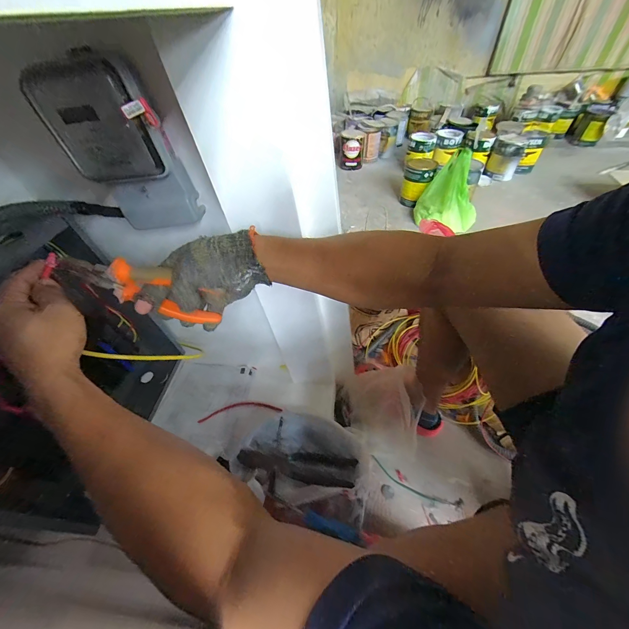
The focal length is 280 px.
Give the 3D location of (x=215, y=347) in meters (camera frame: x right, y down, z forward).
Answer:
(-0.258, 0.087, 0.738)

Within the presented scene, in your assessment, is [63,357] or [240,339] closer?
[63,357]

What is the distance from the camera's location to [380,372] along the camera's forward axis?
2.241 feet

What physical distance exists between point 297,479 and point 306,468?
0.085ft

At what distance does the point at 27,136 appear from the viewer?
431mm

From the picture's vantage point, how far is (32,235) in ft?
1.282

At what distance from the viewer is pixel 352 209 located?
1.560 metres

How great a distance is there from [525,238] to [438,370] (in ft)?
1.997

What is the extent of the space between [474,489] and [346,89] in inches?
110.22

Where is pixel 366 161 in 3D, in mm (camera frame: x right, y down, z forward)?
(374, -1099, 2025)

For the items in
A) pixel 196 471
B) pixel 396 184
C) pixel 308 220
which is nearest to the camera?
pixel 196 471

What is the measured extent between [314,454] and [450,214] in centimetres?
128.7

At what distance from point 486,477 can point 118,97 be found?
0.959 m

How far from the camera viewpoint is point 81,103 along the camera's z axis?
31.2cm

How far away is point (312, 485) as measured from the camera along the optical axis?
54.3 centimetres

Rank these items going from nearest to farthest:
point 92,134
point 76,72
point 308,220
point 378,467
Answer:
point 76,72 → point 92,134 → point 308,220 → point 378,467

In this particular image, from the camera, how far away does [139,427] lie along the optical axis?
0.263 m

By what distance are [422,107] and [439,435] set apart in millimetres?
2518

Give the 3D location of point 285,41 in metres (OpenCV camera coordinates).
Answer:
(-0.029, -0.274, 0.284)

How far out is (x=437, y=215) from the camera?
1389 mm

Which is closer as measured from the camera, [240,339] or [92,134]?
[92,134]

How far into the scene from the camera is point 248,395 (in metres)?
0.726

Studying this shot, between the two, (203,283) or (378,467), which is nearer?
(203,283)
